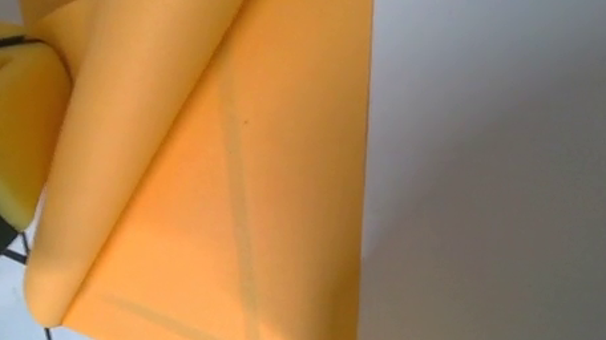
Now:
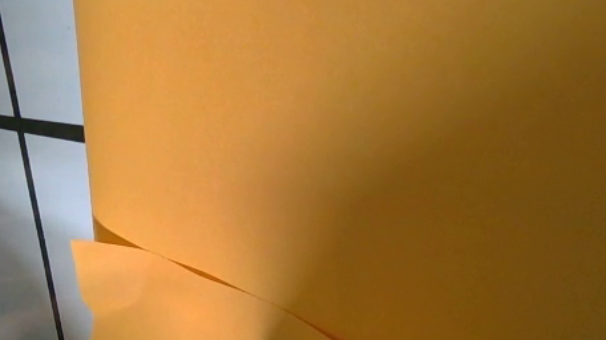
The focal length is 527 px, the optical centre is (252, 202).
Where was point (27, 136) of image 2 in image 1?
out of view
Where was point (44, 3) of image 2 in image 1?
out of view
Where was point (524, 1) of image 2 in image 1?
out of view
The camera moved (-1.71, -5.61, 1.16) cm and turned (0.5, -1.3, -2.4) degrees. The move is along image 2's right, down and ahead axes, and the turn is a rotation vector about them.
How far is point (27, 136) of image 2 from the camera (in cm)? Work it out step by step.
Match in image 1: out of view, so can't triangulate
Depth by eye ≈ 13.5 cm
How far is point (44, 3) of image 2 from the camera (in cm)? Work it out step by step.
Match in image 1: out of view, so can't triangulate
Depth by eye ≈ 11.2 cm
